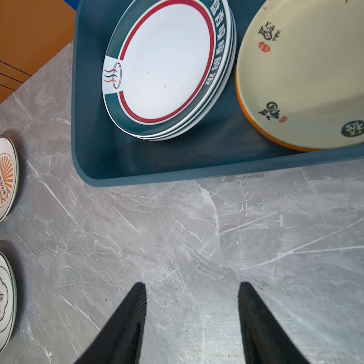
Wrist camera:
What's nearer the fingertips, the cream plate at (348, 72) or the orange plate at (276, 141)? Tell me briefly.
The answer is the orange plate.
